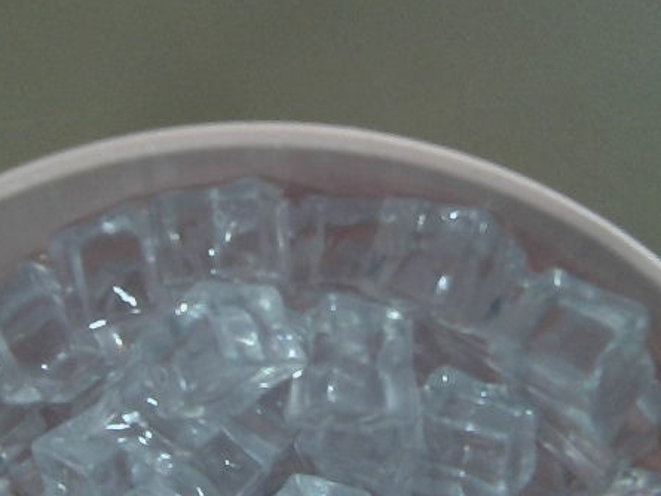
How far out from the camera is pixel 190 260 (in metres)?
0.144

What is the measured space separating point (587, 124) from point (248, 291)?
0.116 meters

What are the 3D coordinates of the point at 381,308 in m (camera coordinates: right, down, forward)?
(0.011, 0.013, 0.147)

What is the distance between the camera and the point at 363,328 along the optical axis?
0.481 ft

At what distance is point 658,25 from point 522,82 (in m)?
0.042

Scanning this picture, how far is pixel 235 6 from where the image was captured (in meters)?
0.192

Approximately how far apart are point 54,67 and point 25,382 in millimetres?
91

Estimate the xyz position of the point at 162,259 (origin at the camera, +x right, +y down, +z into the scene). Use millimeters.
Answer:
(-35, 2, 144)

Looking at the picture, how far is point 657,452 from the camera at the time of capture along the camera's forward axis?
0.149 meters

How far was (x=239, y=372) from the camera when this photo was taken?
5.77 inches

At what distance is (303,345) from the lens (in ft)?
0.481

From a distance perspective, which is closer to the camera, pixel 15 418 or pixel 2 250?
pixel 2 250

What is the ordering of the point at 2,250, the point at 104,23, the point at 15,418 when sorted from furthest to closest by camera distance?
the point at 104,23
the point at 15,418
the point at 2,250

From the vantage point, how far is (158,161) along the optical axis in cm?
13.1

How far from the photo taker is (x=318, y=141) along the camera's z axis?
13.6 centimetres

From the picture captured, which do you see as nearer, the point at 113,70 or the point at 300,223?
the point at 300,223

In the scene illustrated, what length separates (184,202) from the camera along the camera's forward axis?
140 millimetres

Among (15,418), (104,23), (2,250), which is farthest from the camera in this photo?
(104,23)

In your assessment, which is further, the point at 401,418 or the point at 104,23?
the point at 104,23

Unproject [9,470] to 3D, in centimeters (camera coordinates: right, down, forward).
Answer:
(-7.3, 5.1, 15.5)

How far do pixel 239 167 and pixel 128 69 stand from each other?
2.97 inches

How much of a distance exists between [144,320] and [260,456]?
0.040 meters
